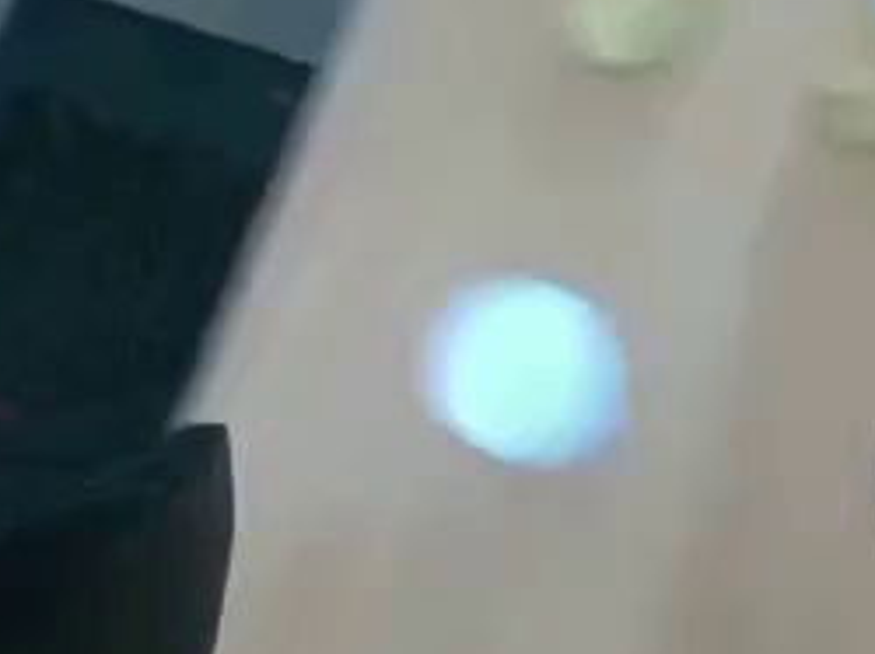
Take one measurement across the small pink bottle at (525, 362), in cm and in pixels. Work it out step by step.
Physical span: about 2.6 cm
Edge pixels: (525, 281), (525, 463)
Span in the image = 463 - 281 = 182 px
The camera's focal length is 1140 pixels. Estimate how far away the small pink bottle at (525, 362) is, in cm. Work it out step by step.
Depth = focal length * physical span / span in the image = 1140 * 2.6 / 182 = 16.3 cm
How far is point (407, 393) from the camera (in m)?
0.22
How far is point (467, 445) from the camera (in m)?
0.22
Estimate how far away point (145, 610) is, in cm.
8.3
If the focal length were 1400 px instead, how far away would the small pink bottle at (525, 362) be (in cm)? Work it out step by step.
Depth = focal length * physical span / span in the image = 1400 * 2.6 / 182 = 20.0 cm
